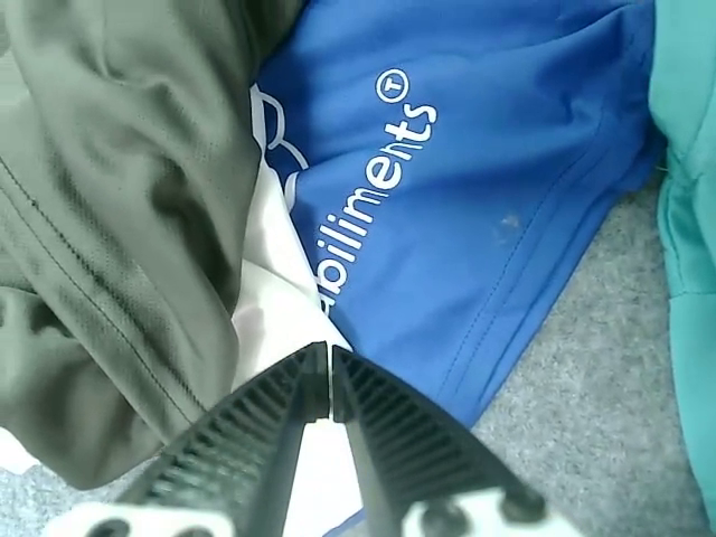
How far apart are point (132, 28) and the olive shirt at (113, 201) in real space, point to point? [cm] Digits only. 5.3
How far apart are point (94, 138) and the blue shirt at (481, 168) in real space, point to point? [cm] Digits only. 13.3
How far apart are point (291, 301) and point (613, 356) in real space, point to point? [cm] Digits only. 13.3
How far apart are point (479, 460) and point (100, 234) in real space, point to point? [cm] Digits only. 14.8
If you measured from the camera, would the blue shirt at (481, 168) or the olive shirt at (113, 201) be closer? olive shirt
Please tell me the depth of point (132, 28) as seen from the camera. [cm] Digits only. 15.5
